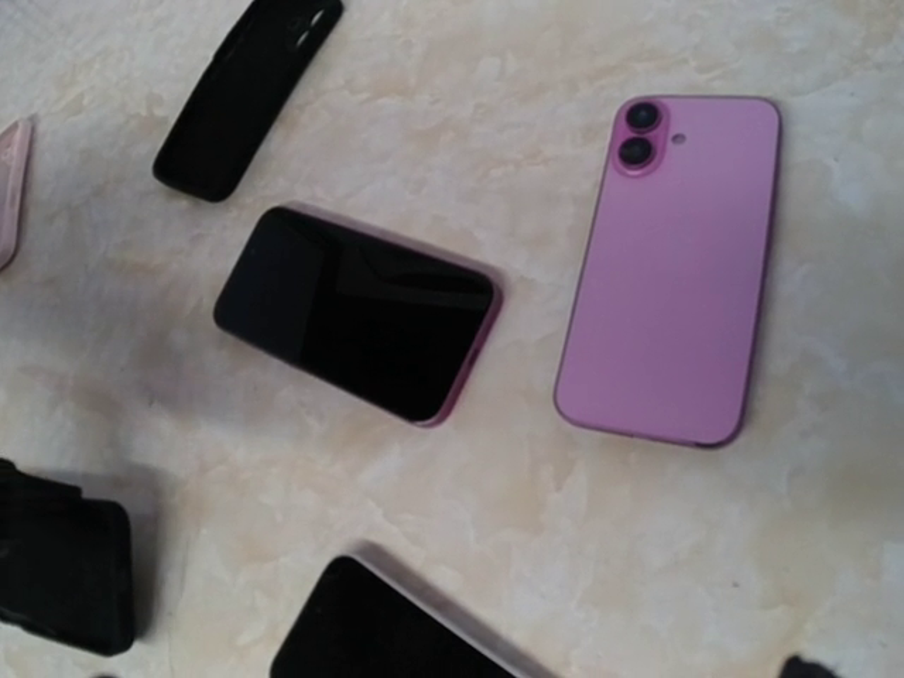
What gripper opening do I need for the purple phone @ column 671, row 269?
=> 71 millimetres.
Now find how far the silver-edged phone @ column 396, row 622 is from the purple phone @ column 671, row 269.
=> 172 millimetres.
